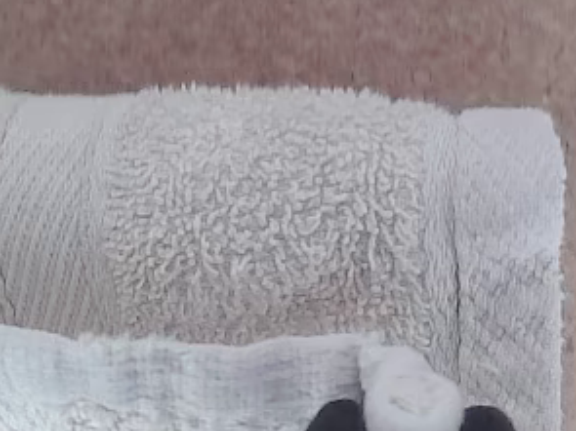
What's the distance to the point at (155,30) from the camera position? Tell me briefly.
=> I'd say 18.5 cm.
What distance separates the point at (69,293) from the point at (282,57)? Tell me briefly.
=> Estimated: 7.9 cm.
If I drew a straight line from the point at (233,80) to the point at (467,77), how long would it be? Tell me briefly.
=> Around 4.0 cm, point to point.
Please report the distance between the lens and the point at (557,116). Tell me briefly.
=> It's 18.2 cm away.
